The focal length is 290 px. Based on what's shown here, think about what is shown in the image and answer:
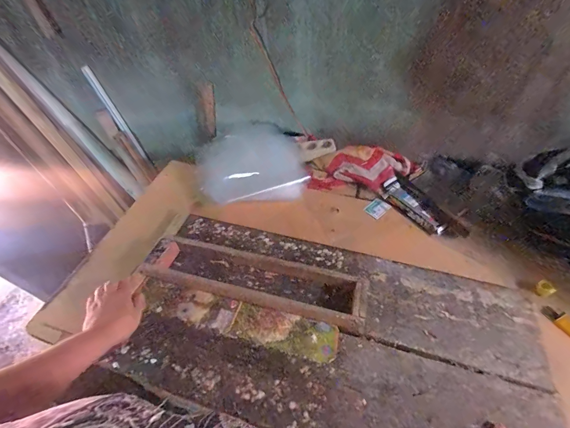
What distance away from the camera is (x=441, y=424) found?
42.4cm

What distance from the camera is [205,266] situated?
0.599 m

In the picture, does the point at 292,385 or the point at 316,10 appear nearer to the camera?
the point at 292,385

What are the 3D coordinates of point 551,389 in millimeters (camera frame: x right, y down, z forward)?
(405, 267, 444)

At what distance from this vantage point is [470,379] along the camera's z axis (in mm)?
458

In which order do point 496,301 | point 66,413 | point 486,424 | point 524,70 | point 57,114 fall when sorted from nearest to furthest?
point 66,413, point 486,424, point 496,301, point 524,70, point 57,114

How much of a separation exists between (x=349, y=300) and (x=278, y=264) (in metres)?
0.152

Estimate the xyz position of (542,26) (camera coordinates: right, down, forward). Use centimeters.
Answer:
(50.5, -36.7, 57.3)

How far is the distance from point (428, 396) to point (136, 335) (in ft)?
1.607

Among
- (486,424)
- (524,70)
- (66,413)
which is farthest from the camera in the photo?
(524,70)

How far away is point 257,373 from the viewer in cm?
47.5

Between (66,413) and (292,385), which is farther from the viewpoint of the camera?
(292,385)

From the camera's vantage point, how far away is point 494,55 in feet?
2.102

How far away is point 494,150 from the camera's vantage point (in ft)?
2.434

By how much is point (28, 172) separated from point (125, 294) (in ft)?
4.008

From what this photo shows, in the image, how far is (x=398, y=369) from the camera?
0.471 metres

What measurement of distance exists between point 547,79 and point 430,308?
0.548 m

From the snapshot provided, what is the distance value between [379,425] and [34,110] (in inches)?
53.60

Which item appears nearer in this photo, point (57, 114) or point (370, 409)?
point (370, 409)

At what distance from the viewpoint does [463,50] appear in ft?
2.159

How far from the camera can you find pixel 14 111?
3.423ft

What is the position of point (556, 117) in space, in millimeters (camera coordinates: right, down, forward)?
(617, -218, 664)

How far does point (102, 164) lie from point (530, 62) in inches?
57.36
